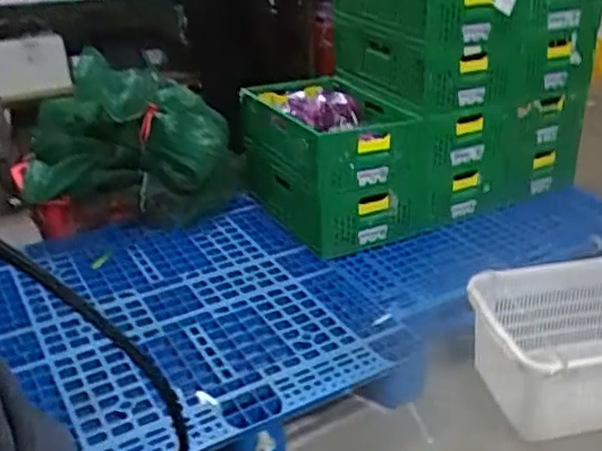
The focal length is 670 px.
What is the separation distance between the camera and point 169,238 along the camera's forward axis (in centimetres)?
212.2

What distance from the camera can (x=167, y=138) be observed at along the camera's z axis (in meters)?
2.15

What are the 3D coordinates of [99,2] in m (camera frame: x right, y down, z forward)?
(-0.648, -0.724, 2.338)

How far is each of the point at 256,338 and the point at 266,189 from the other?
60.1 cm

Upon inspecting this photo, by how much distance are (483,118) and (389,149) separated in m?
0.35

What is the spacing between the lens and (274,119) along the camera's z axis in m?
1.96

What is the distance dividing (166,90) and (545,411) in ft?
4.78

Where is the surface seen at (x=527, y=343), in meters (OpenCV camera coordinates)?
(0.643, 0.338, 1.845)

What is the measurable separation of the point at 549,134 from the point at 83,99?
4.885 ft

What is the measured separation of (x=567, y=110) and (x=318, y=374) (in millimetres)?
1274

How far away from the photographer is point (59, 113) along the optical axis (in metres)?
2.18

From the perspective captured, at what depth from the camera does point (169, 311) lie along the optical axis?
1838mm

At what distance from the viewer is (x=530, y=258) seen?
2.11 metres

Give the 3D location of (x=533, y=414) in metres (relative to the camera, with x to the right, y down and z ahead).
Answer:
(0.605, 0.495, 1.685)

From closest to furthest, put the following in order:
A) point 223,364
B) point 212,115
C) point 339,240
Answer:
point 223,364
point 339,240
point 212,115

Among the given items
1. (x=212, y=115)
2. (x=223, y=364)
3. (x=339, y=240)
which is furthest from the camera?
(x=212, y=115)

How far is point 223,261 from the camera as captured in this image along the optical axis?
205.0 cm

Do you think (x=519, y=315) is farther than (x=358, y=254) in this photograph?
No

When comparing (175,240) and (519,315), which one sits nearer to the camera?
(519,315)

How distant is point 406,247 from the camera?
79.84 inches

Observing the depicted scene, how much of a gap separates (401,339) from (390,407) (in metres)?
0.17

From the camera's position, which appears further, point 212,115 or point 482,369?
point 212,115

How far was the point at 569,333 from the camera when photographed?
1831 mm
